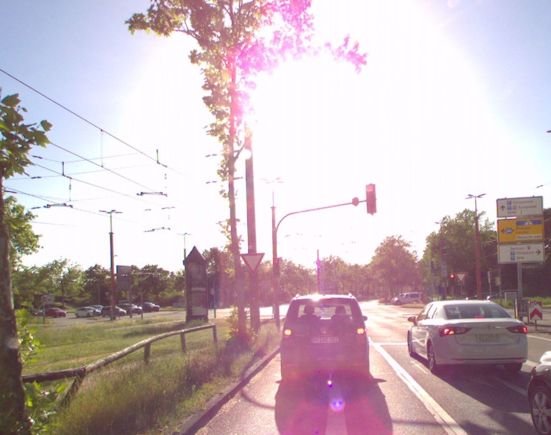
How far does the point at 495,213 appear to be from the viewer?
2163 cm

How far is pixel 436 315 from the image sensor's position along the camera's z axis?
28.2ft

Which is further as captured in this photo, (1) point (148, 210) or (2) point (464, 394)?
(1) point (148, 210)

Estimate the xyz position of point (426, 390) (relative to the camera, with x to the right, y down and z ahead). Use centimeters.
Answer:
(247, 274, 662)

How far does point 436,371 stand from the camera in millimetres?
8192

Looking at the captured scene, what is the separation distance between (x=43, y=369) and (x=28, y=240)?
1001 inches

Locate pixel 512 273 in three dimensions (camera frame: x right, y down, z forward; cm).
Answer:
(3638, 827, 6399)

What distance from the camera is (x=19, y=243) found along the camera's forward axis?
30.4m

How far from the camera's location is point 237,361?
363 inches

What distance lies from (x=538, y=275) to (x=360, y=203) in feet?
190

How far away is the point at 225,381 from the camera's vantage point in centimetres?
729

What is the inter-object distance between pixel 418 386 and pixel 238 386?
3.05 m

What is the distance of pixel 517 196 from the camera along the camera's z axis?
2175cm

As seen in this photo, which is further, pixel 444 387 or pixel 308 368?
pixel 308 368

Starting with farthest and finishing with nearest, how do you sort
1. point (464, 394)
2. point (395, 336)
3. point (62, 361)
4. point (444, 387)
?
point (395, 336) → point (62, 361) → point (444, 387) → point (464, 394)

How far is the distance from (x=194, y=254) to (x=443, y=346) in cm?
2497

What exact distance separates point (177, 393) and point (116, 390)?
0.74 meters

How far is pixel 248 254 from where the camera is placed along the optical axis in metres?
14.9

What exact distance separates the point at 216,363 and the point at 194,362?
590 millimetres

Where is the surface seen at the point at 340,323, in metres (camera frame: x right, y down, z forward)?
(1.20, 1.90, 7.80)

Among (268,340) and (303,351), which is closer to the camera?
(303,351)

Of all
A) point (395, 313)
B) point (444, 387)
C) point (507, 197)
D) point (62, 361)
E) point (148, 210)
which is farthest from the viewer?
point (395, 313)

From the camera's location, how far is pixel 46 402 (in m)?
3.85
